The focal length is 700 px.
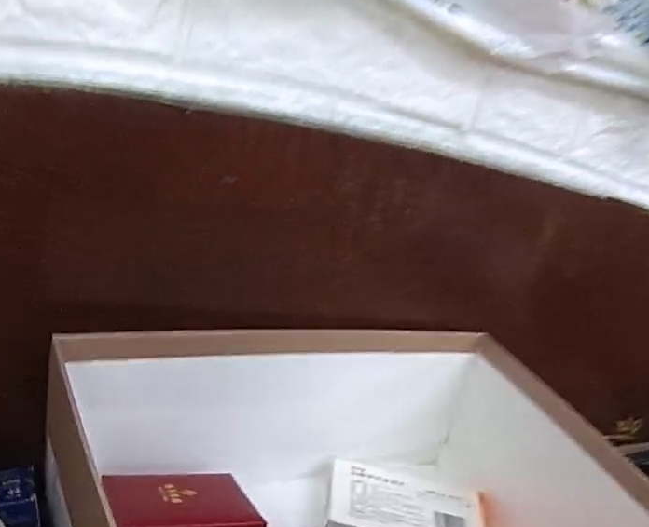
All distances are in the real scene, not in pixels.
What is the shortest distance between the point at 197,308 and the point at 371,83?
16.6 cm

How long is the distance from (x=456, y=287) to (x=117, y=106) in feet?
0.827

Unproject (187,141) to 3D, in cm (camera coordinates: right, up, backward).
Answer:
(-6.9, 6.4, -35.1)

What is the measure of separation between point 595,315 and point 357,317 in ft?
0.737

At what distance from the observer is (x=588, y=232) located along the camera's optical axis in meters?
0.502

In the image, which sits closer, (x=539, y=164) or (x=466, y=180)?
(x=466, y=180)

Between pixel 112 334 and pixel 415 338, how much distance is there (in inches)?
7.87

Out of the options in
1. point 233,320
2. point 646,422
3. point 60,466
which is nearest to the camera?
point 60,466

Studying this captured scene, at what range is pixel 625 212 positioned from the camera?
1.682ft

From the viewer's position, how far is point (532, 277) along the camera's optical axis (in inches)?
19.40

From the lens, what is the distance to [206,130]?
353 mm

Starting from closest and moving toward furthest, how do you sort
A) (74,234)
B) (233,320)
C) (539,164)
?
(74,234) → (233,320) → (539,164)

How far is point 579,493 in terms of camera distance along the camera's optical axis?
39.5cm

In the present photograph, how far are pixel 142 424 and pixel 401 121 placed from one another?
0.779 ft

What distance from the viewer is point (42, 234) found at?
0.334 m

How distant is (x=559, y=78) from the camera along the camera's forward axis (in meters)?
0.466

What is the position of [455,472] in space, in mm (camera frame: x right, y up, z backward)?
(98, -154, -496)

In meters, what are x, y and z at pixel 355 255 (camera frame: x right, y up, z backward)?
(0.019, 0.005, -0.421)

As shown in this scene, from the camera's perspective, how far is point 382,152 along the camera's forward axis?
1.320 ft

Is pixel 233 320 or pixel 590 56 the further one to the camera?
pixel 590 56

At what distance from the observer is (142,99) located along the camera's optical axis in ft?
1.090

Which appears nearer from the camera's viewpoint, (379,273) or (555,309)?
(379,273)

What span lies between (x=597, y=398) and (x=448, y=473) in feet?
0.602
